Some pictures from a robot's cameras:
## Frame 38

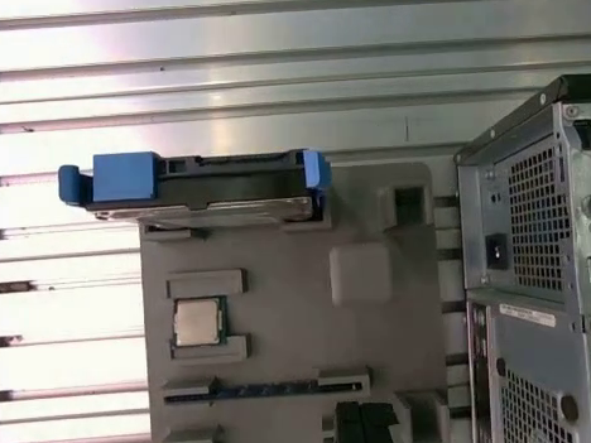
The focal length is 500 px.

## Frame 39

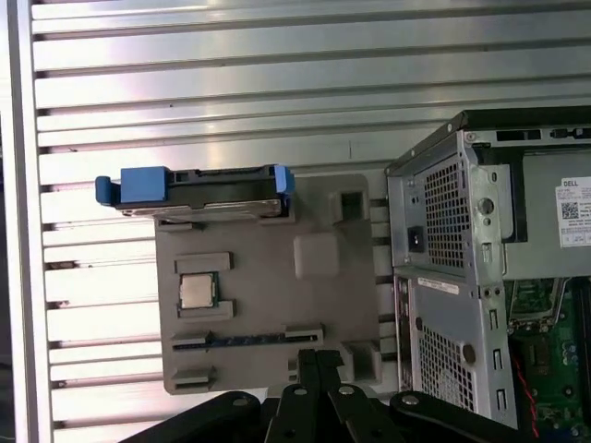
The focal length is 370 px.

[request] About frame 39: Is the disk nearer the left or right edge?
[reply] Left
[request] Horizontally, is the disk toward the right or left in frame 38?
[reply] Left
